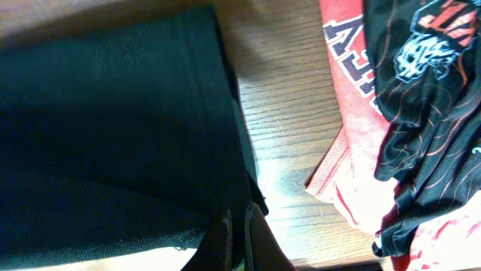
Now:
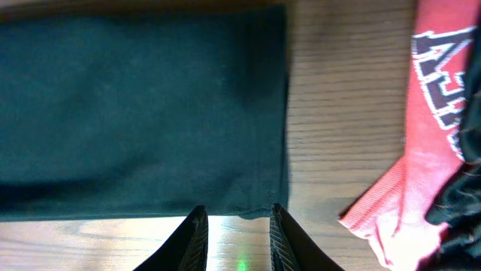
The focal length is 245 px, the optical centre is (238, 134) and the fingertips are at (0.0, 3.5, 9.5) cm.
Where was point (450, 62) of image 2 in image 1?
[354, 42]
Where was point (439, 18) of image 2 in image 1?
[336, 10]
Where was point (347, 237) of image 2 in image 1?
[317, 205]
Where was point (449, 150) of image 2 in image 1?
[374, 113]
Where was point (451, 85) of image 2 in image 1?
[360, 60]
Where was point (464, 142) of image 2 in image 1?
[381, 105]
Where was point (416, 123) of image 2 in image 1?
[344, 95]
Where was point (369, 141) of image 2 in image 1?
[313, 115]
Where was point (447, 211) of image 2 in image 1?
[388, 167]
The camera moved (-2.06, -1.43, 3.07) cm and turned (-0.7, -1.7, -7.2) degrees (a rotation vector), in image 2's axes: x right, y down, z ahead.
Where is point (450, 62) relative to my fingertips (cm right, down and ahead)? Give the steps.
In image 1: (354, 42)
Lens distortion: small
With the camera's turn undone = (354, 42) rotated by (0.7, 1.7, 7.2) degrees = (375, 53)
Shift in x = 375 - 450 = -75 px
Pixels from centre = 375 - 238 = 137 px
Depth = (focal length * move right - pixels from centre * move ahead) / shift = (245 * (-2.06) - 137 * 3.07) / (-75) = (-504.7 - 420.59) / (-75) = -925.29 / (-75) = 12.3 cm
Right of the camera: about 10.8 cm
Down from the camera: about -3.7 cm
Offset = (right, down, depth) - fingertips = (10.8, -3.7, 12.3) - (0.0, 3.5, 9.5) = (10.8, -7.2, 2.8) cm
Is that point where the fingertips would close? no
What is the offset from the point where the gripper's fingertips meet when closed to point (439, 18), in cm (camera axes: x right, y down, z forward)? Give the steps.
In image 1: (336, 10)
Lens distortion: small
With the camera's turn undone = (336, 10) rotated by (0.7, 1.7, 7.2) degrees = (360, 19)
Shift in x = 360 - 439 = -79 px
Pixels from centre = 360 - 238 = 122 px
Depth = (focal length * move right - pixels from centre * move ahead) / shift = (245 * (-2.06) - 122 * 3.07) / (-79) = (-504.7 - 374.54) / (-79) = -879.24 / (-79) = 11.1 cm
Right of the camera = (x - centre x) * depth / focal length = (439 - 238) * 11.1 / 245 = 9.1 cm
Down from the camera = (y - centre y) * depth / focal length = (18 - 134) * 11.1 / 245 = -5.3 cm
Offset = (right, down, depth) - fingertips = (9.1, -5.3, 11.1) - (0.0, 3.5, 9.5) = (9.1, -8.8, 1.6) cm
Is that point where the fingertips would close? no
